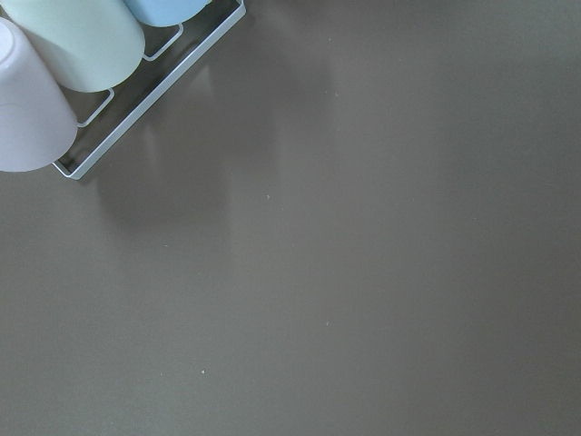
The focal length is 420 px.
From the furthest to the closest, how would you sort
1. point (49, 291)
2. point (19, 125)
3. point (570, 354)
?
point (49, 291) → point (570, 354) → point (19, 125)

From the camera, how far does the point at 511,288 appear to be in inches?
14.18

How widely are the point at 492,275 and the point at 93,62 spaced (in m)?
0.352

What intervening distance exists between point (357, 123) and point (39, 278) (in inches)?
12.74

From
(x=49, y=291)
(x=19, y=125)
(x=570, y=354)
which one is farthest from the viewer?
(x=49, y=291)

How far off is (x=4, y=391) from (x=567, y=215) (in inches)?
20.71

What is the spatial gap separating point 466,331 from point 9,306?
411 mm

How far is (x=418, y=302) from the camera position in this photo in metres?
0.365

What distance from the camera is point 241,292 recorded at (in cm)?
37.6

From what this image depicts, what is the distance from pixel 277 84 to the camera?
386mm

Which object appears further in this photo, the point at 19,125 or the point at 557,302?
the point at 557,302

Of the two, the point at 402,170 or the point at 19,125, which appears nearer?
the point at 19,125

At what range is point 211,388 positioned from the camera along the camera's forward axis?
372 millimetres

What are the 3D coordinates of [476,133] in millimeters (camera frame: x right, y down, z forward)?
(163, -76, 371)

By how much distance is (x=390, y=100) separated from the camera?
378mm

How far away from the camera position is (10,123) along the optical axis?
0.268 metres

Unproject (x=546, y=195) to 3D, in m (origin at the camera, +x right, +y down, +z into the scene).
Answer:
(0.221, -0.021, 0.363)

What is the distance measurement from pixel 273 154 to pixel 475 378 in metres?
0.260

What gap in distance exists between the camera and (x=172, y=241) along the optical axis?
0.383 m

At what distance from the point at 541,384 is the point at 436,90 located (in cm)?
26.8

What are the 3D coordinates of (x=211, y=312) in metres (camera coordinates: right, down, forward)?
(-0.070, 0.082, 0.376)

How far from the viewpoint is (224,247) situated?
1.246 ft
